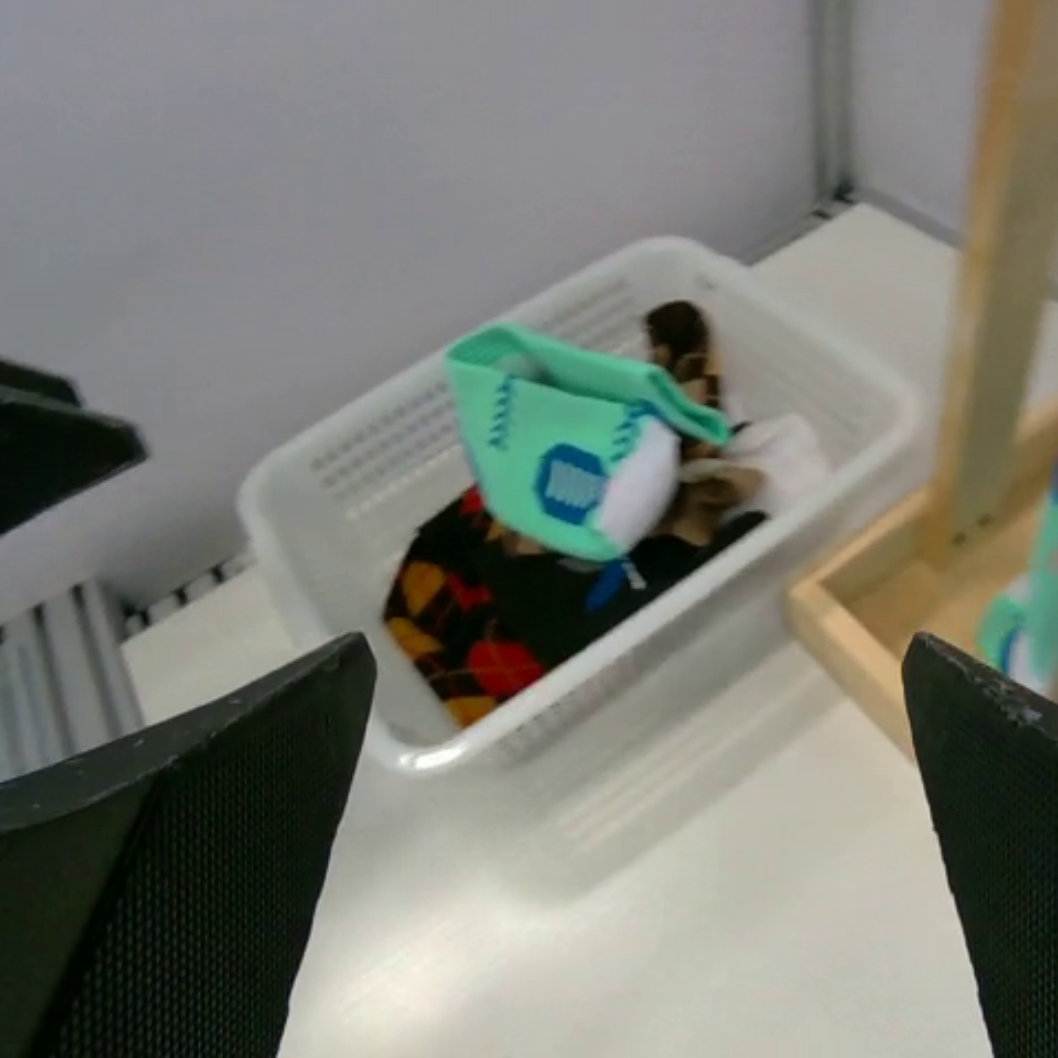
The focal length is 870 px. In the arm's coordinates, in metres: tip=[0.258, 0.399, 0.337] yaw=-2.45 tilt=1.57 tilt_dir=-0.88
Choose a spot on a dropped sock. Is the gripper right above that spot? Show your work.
Dropped sock: at (571, 441)
Going straight down, the gripper lands at: (751, 1027)
Gap right in the picture ≈ -0.075 m
Gap up in the picture ≈ 0.284 m
Picture right, in the arm's axes = (cos(yaw), sin(yaw)) = (cos(-2.45), sin(-2.45)) = (-0.770, -0.638)
Picture up, in the arm's axes = (-sin(yaw), cos(yaw)) = (0.638, -0.770)
Move = gap right × picture right + gap up × picture up = -0.075 × (-0.770, -0.638) + 0.284 × (0.638, -0.770) = (0.239, -0.171) m
Goal = tip + move = (0.258, 0.399) + (0.239, -0.171) = (0.497, 0.228) m
Distance to move = √(0.239² + (-0.171)²) = 0.294 m
Lined up (within 0.02 m)? 0.294 ≥ 0.02, so no
